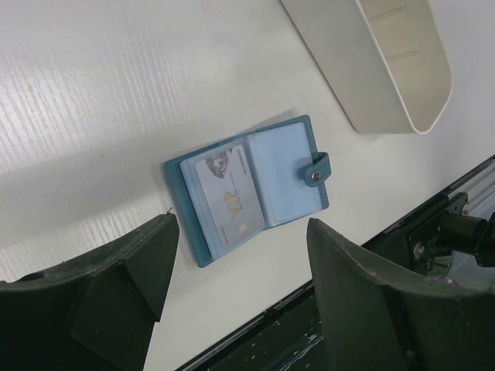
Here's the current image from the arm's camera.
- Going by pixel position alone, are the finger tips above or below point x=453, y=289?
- Above
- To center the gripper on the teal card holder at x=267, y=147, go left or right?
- Right
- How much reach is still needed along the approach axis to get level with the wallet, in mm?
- 113 millimetres
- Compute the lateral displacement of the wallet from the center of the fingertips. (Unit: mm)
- Right by 8 millimetres
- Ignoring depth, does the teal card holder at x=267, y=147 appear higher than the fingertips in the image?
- Yes
